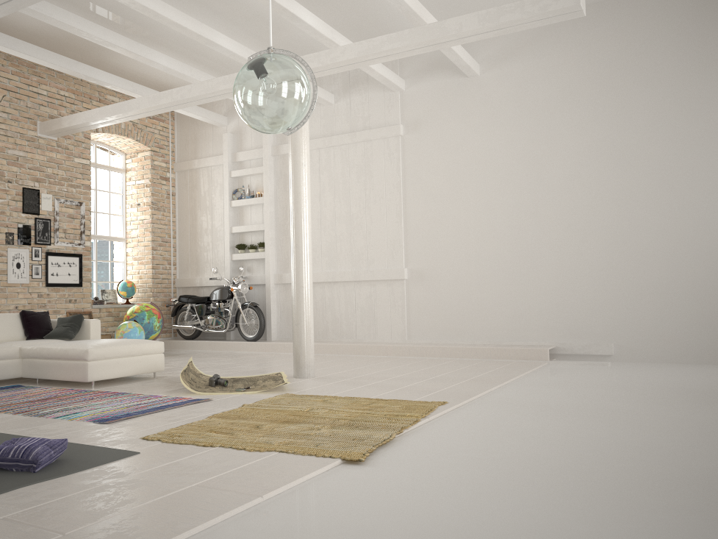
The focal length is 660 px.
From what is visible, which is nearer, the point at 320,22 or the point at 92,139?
the point at 320,22

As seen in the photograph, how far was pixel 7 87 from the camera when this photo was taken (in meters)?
9.03

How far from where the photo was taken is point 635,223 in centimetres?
901

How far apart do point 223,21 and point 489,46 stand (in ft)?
12.7

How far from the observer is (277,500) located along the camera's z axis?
2.88 metres

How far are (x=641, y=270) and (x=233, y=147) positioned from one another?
6.90 metres

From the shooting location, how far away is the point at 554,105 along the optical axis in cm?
948

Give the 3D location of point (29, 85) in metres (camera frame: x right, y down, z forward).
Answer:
(-4.99, -2.80, 9.38)

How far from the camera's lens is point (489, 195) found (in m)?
9.82

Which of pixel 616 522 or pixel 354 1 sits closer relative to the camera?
pixel 616 522

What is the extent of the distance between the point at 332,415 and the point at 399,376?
264 cm

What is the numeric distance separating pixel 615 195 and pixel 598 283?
3.83 ft

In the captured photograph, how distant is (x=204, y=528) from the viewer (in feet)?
8.16

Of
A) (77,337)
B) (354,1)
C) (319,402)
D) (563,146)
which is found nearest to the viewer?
(319,402)

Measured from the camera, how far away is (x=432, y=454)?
3792 mm

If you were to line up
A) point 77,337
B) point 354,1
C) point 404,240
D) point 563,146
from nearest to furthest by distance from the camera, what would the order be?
point 77,337, point 354,1, point 563,146, point 404,240

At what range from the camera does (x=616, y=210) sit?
359 inches

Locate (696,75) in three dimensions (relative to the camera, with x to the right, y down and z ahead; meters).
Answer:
(4.15, -2.41, 8.78)

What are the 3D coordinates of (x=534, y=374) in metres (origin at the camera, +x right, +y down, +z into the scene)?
(1.94, 1.17, 7.66)

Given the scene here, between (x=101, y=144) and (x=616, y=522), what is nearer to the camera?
(x=616, y=522)

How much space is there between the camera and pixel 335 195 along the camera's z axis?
1086 cm

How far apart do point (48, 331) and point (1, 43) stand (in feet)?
11.9

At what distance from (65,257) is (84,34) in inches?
149
